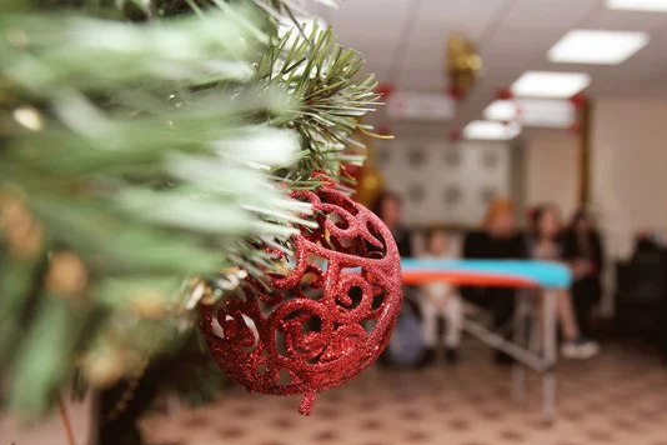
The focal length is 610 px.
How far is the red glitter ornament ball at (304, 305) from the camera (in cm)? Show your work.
Endpoints: (380, 218), (245, 389)
Actual span ≈ 15.0 cm
Apparent span = √((380 - 245)² + (389 - 218)²) = 218 px
Distance = focal length · actual span / apparent span = 610 · 15.0 / 218 = 42.0 cm
